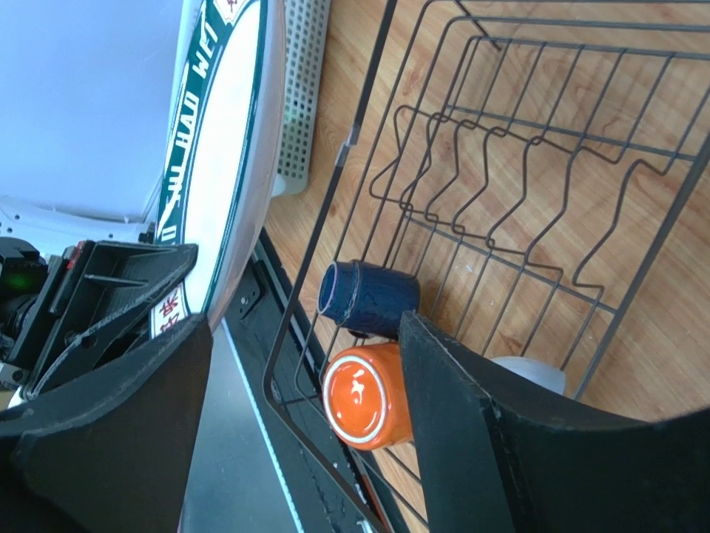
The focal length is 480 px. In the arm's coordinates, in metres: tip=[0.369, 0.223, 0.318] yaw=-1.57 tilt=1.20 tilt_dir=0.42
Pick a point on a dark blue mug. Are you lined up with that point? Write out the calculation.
Dark blue mug: pixel (369, 293)
Where the gripper would land if lowered straight down: (600, 323)
Error right in the picture ≈ -0.161 m
Error up in the picture ≈ 0.030 m
Picture right, in the arm's axes = (cos(yaw), sin(yaw)) = (cos(-1.57), sin(-1.57)) = (0.001, -1.000)
Picture up, in the arm's axes = (-sin(yaw), cos(yaw)) = (1.000, 0.001)
Move = error right · picture right + error up · picture up = -0.161 · (0.001, -1.000) + 0.030 · (1.000, 0.001) = (0.030, 0.161) m
Target = tip + move = (0.369, 0.223) + (0.030, 0.161) = (0.399, 0.384) m
Length of the move = √(0.030² + 0.161²) = 0.164 m
Lined up (within 0.02 m)? 0.164 ≥ 0.02, so no
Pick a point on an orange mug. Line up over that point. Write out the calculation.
Orange mug: pixel (362, 383)
Where the gripper would land if lowered straight down: (600, 323)
Error right in the picture ≈ -0.148 m
Error up in the picture ≈ -0.046 m
Picture right, in the arm's axes = (cos(yaw), sin(yaw)) = (cos(-1.57), sin(-1.57)) = (0.001, -1.000)
Picture up, in the arm's axes = (-sin(yaw), cos(yaw)) = (1.000, 0.001)
Move = error right · picture right + error up · picture up = -0.148 · (0.001, -1.000) + (-0.046) · (1.000, 0.001) = (-0.046, 0.148) m
Target = tip + move = (0.369, 0.223) + (-0.046, 0.148) = (0.323, 0.371) m
Length of the move = √((-0.046)² + 0.148²) = 0.155 m
Already lined up (within 0.02 m)? 0.155 ≥ 0.02, so no
